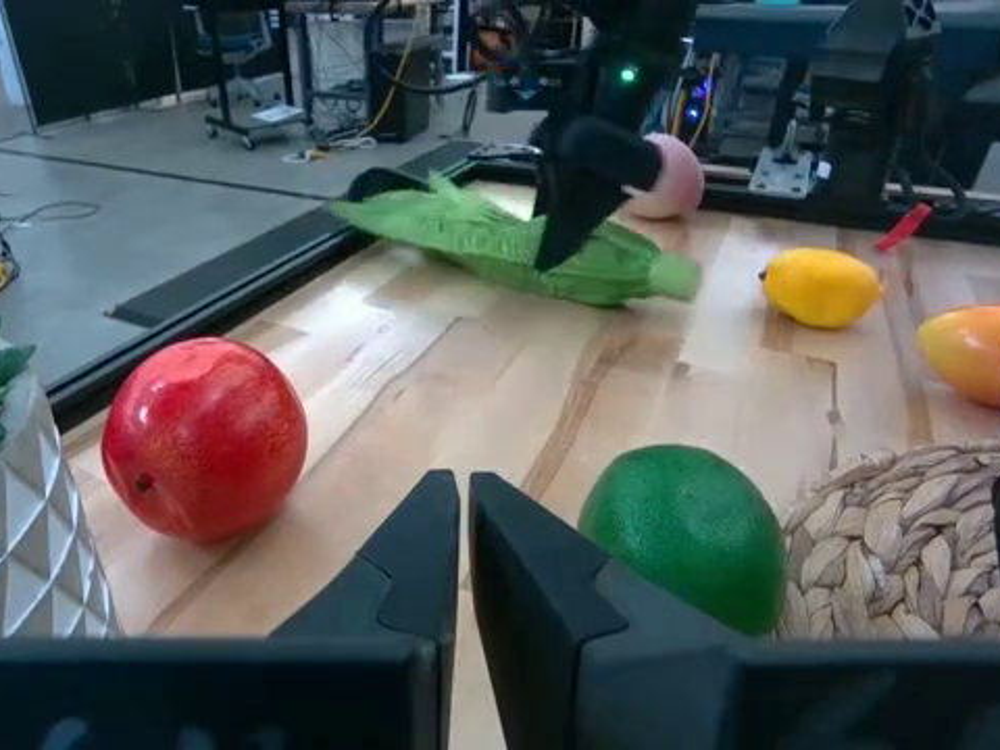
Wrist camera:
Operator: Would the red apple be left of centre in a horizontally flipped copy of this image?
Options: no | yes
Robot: no
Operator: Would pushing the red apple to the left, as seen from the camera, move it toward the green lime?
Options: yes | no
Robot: no
